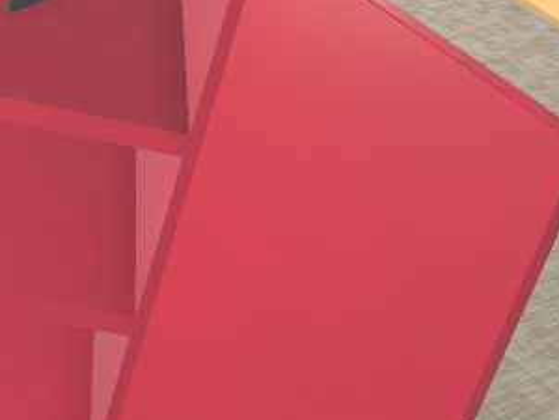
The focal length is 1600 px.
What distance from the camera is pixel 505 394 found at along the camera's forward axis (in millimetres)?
1497

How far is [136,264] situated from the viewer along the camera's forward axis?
3.886 feet

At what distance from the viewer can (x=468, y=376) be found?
0.928m

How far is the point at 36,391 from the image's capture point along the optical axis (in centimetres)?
127.8

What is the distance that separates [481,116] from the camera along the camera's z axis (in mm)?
888
